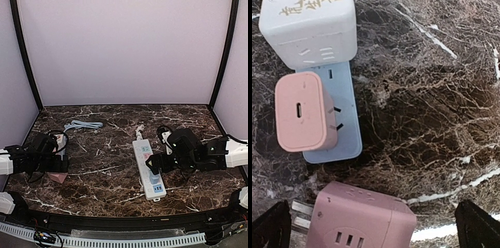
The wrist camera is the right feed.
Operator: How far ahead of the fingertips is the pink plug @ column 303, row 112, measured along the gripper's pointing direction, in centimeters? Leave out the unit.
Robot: 2.8
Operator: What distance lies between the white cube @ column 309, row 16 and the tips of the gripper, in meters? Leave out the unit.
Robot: 0.109
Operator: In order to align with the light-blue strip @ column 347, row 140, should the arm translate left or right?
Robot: left
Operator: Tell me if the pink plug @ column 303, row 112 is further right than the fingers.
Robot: No.
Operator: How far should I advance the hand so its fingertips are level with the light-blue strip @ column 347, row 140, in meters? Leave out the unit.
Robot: 0.056
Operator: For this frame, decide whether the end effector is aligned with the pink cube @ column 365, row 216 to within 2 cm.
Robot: Yes.
